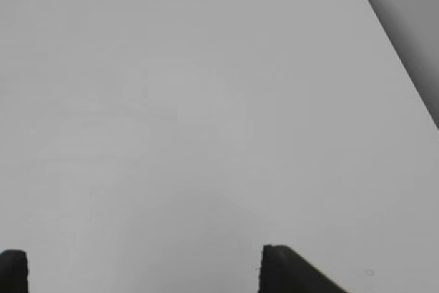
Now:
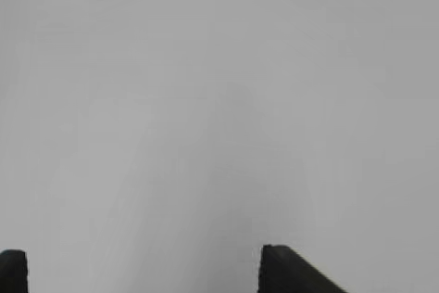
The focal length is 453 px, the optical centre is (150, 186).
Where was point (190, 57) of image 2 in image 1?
[111, 83]
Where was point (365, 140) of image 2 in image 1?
[281, 128]
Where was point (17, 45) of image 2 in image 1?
out of view
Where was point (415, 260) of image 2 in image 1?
[346, 221]
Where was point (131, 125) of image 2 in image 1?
[63, 148]
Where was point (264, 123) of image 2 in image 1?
[188, 128]
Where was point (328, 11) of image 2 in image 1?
[228, 28]
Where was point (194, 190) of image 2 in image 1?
[132, 195]
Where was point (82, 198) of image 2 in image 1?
[24, 221]
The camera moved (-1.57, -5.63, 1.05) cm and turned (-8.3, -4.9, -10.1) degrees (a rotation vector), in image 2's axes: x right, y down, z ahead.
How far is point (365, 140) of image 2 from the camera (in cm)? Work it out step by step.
Match in image 1: (281, 128)
Lens distortion: small
Without the rotation = (281, 128) rotated by (8.3, 4.9, 10.1) degrees = (343, 86)
Disparity in y = 86 - 140 = -54 px
Pixels from centre = 86 - 186 = -100 px
Depth = (focal length * move down - pixels from centre * move ahead) / disparity = (453 * (-5.63) - (-100) * 1.05) / (-54) = (-2550.39 - (-105)) / (-54) = -2445.39 / (-54) = 45.3 cm
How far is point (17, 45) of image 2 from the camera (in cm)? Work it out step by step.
Match in image 1: out of view, so can't triangulate
Estimated depth ≈ 48.4 cm
